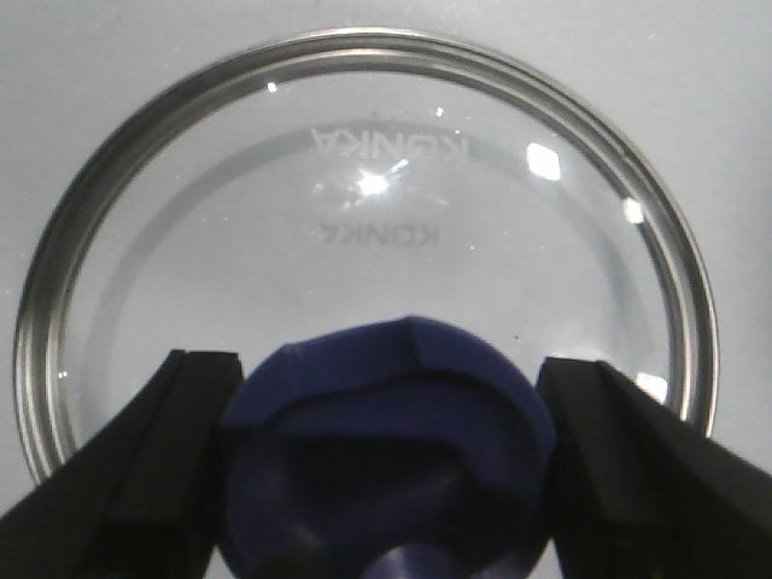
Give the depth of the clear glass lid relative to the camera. around 6.7 inches
